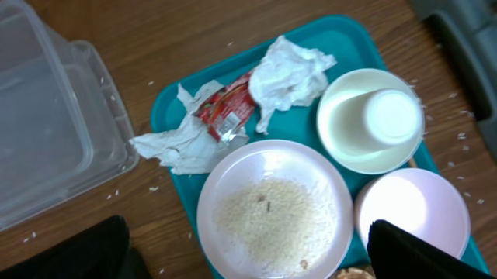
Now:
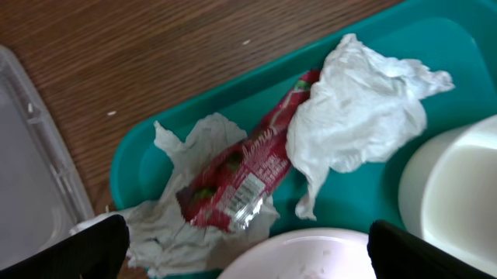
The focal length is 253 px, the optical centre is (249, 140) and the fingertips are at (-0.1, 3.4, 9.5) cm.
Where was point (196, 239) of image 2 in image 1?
[200, 152]
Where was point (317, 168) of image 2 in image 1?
[266, 101]
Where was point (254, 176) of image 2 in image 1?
[234, 114]
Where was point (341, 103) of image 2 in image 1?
[275, 66]
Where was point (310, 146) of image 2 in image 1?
[261, 89]
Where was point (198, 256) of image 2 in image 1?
[201, 163]
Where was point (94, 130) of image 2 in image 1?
[139, 93]
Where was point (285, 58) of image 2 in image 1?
[250, 50]
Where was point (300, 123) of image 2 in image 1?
[255, 76]
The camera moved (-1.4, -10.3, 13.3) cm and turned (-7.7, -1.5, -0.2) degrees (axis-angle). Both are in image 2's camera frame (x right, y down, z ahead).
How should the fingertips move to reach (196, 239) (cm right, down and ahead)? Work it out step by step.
Same point in image 1: (200, 152)
Lens distortion: small
Corrected for the turn = (200, 152) rotated by (7.7, 1.5, 0.2) degrees = (207, 118)
Disparity in y = 118 - 239 = -121 px
Pixels from centre = 118 - 140 = -22 px
Depth = (focal length * move down - pixels from centre * move ahead) / disparity = (253 * (-10.3) - (-22) * 13.3) / (-121) = (-2605.9 - (-292.6)) / (-121) = -2313.3 / (-121) = 19.1 cm
Right of the camera = (x - centre x) * depth / focal length = (196 - 249) * 19.1 / 253 = -4.0 cm
Down from the camera = (y - centre y) * depth / focal length = (239 - 140) * 19.1 / 253 = 7.5 cm
From the fingertips = (right, down, depth) - fingertips = (-4.0, 7.5, 19.1) - (-0.1, 3.4, 9.5) = (-3.9, 4.1, 9.6) cm
Between the fingers? no
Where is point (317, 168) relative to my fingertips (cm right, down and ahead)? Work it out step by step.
Same point in image 1: (266, 101)
Lens distortion: small
Corrected for the turn = (266, 101) rotated by (7.7, 1.5, 0.2) degrees = (274, 65)
Disparity in y = 65 - 168 = -103 px
Pixels from centre = 65 - 140 = -75 px
Depth = (focal length * move down - pixels from centre * move ahead) / disparity = (253 * (-10.3) - (-75) * 13.3) / (-103) = (-2605.9 - (-997.5)) / (-103) = -1608.4 / (-103) = 15.6 cm
Right of the camera = (x - centre x) * depth / focal length = (317 - 249) * 15.6 / 253 = 4.2 cm
Down from the camera = (y - centre y) * depth / focal length = (168 - 140) * 15.6 / 253 = 1.7 cm
From the fingertips = (right, down, depth) - fingertips = (4.2, 1.7, 15.6) - (-0.1, 3.4, 9.5) = (4.3, -1.7, 6.1) cm
Between the fingers? no
